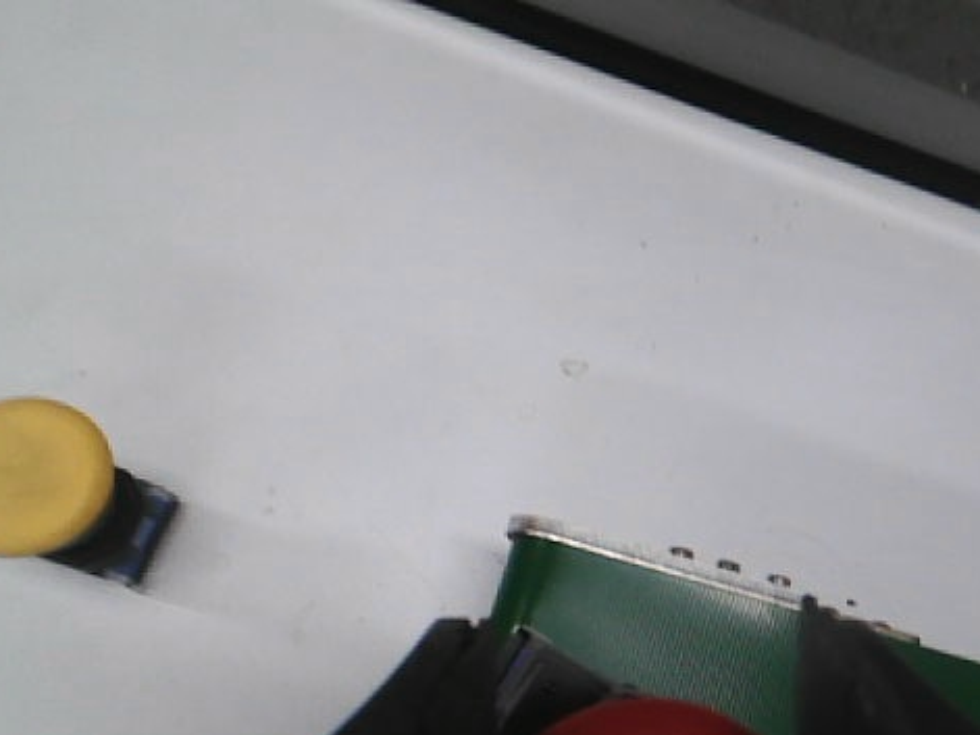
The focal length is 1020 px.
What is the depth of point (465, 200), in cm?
35.7
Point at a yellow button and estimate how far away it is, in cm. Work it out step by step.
Pixel: (44, 469)
Opposite edges: (43, 400), (43, 552)
Apparent size = 552 − 400 = 152 px
True size ≈ 3.5 cm
Distance from the camera = focal length × true size / apparent size = 1020 × 3.5 / 152 = 23.5 cm
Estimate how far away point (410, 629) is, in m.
0.31
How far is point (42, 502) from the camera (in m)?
0.23
